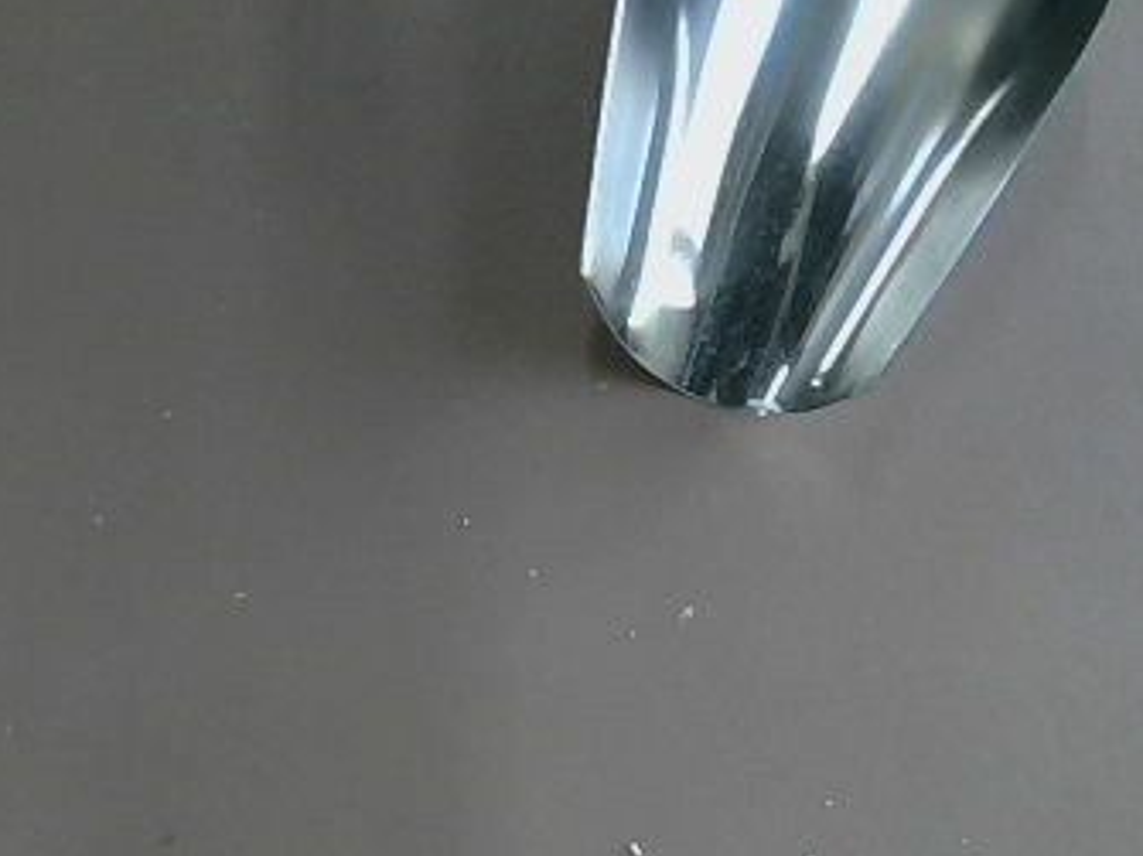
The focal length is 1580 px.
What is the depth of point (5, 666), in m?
0.360
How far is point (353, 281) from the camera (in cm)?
35.5
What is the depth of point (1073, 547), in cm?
35.3
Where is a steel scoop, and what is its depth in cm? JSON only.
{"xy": [851, 32], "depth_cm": 32.9}
